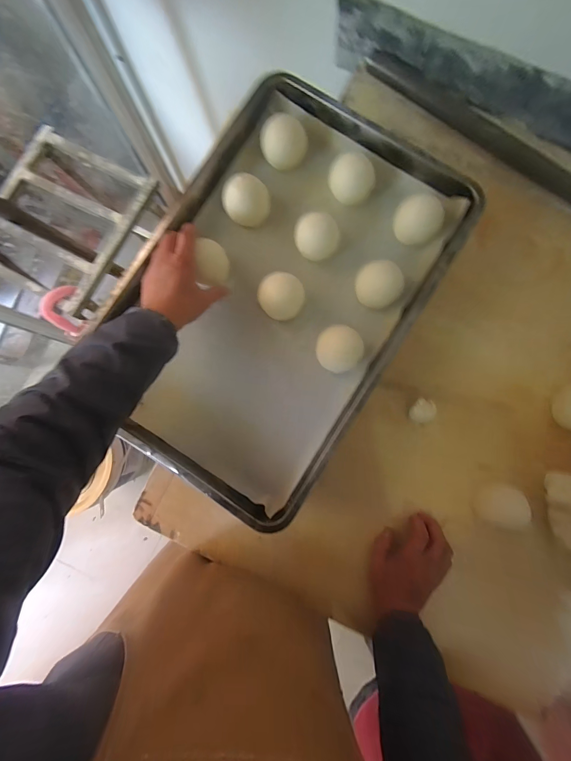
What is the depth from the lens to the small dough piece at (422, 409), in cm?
51.5
